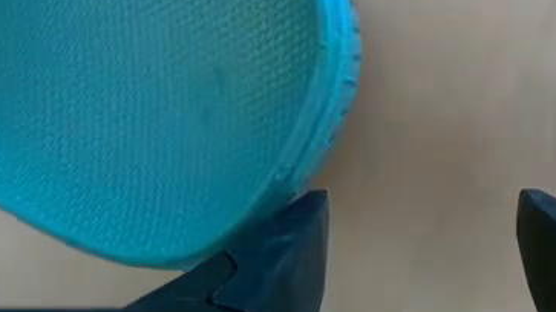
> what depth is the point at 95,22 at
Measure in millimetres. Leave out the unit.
115
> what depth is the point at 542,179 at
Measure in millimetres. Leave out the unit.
106
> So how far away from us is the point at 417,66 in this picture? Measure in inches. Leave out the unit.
4.2
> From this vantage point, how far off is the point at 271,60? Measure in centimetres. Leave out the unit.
10.3
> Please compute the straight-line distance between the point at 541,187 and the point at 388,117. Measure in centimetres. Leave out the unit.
3.9
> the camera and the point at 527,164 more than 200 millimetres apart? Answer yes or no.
No.
